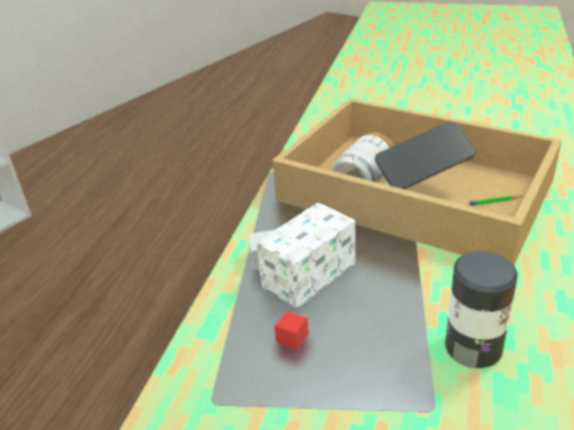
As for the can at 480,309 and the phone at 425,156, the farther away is the phone.
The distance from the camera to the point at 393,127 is 1069 mm.
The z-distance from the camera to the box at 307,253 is 732 mm.
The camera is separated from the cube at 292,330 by 691 mm.
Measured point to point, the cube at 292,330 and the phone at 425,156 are 368 mm apart.
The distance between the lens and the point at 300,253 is 732 mm.
